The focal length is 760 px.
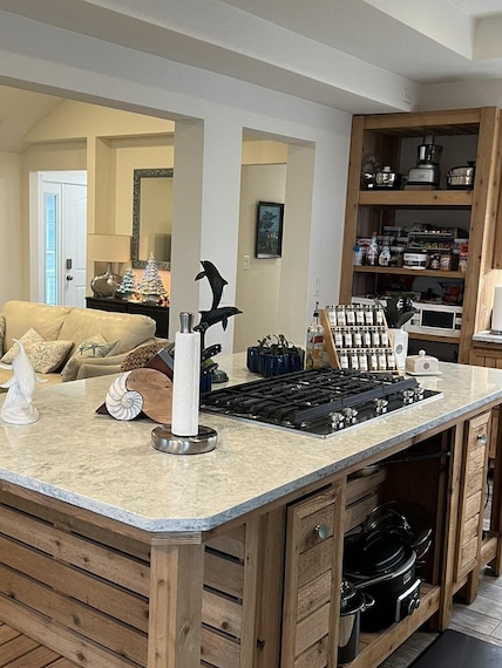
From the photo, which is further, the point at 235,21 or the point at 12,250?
the point at 12,250

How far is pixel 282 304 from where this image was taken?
18.1ft

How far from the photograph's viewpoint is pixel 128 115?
692 cm

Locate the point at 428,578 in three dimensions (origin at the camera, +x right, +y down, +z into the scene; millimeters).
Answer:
(699, 965, 3042)

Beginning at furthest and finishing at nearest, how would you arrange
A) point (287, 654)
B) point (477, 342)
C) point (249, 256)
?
point (249, 256)
point (477, 342)
point (287, 654)

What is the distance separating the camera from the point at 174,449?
2025mm

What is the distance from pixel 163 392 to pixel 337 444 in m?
0.55

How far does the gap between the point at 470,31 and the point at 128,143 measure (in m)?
3.78

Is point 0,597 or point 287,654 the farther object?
point 0,597

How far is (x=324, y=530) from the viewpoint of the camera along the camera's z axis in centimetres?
212

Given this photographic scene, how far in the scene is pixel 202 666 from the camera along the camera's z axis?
2.03m

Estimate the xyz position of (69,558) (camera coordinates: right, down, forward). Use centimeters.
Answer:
(-55, 68, 227)

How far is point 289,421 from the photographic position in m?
2.36

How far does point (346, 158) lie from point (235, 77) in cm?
144

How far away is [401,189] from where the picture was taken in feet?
18.2

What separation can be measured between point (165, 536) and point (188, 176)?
308 cm

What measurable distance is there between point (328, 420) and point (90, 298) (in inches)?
205

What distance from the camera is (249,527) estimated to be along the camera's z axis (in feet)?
6.14

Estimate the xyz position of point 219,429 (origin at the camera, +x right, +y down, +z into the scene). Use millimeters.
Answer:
(-97, 294, 2329)

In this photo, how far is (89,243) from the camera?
23.7 ft

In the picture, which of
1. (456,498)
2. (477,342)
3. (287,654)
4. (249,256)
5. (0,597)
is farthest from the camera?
(249,256)

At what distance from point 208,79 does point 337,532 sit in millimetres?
2832

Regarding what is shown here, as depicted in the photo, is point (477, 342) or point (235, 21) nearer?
point (235, 21)
